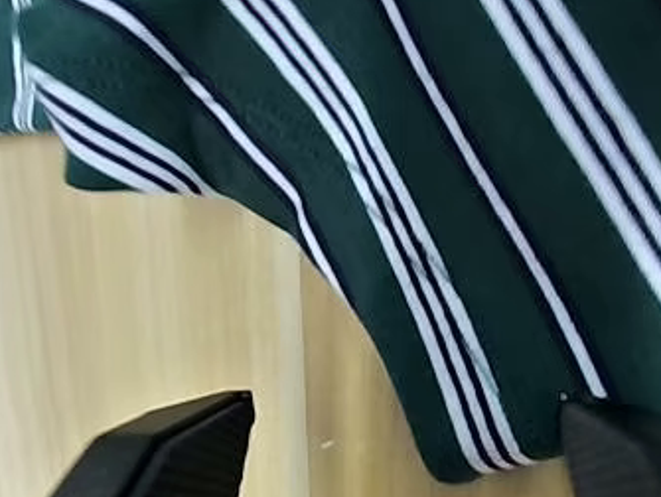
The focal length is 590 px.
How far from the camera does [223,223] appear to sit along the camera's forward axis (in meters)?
0.147

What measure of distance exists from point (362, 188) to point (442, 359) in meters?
0.035

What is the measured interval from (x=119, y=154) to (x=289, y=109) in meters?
0.047

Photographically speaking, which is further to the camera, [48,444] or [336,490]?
[48,444]

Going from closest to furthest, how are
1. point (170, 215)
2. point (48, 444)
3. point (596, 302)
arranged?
point (596, 302)
point (170, 215)
point (48, 444)

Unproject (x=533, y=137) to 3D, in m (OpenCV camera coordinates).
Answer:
(0.033, -0.018, 0.097)

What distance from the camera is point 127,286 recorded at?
0.588 feet

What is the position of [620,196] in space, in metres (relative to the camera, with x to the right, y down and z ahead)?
(0.044, -0.008, 0.091)

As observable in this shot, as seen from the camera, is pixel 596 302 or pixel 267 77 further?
pixel 267 77

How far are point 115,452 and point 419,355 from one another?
0.196ft

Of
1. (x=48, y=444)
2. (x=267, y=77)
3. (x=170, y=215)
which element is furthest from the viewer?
(x=48, y=444)

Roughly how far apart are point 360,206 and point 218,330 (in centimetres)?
6.0

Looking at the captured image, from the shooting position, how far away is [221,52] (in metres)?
0.124

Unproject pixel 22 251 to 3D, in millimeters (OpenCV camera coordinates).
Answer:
(-103, 2, 213)

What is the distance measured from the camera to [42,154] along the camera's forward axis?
0.651 ft

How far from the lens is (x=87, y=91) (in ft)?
0.446

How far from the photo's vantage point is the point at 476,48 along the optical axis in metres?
0.101

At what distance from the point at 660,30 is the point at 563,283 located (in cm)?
3.8

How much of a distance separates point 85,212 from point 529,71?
0.138 meters

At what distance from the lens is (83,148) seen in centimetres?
14.7

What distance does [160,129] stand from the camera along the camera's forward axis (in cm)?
13.7

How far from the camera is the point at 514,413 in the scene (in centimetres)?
10.1

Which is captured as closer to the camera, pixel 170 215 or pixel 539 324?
pixel 539 324
